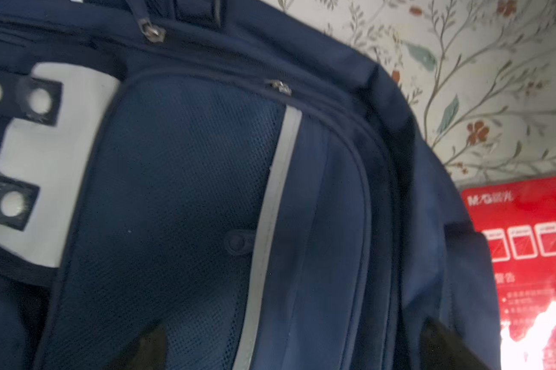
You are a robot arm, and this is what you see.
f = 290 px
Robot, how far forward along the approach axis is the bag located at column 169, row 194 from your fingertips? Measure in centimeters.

8.1

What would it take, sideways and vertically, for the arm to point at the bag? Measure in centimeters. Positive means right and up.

-6.8, +0.2

